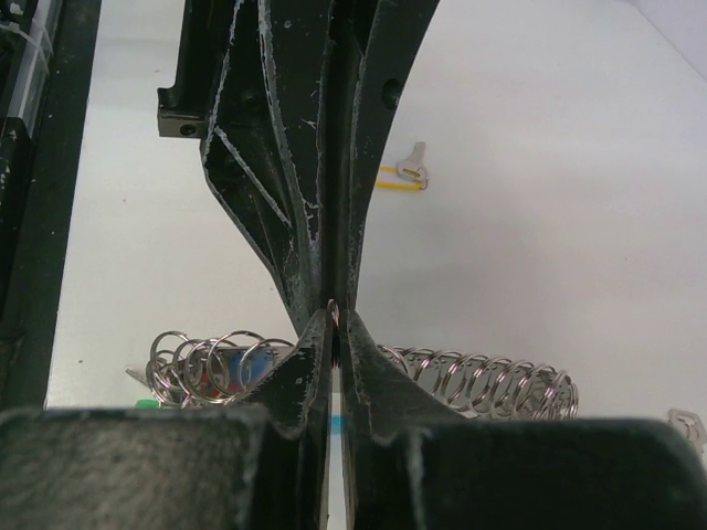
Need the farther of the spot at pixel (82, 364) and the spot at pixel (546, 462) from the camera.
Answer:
the spot at pixel (82, 364)
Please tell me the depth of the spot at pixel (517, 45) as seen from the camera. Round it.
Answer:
55 cm
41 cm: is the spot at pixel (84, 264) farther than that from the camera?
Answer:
nope
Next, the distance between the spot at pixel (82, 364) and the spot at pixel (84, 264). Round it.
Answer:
6 cm
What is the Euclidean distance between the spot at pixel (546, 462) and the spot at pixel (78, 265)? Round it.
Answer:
31 cm
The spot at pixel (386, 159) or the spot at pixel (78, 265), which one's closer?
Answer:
the spot at pixel (78, 265)
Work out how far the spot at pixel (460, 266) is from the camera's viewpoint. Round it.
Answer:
34 cm
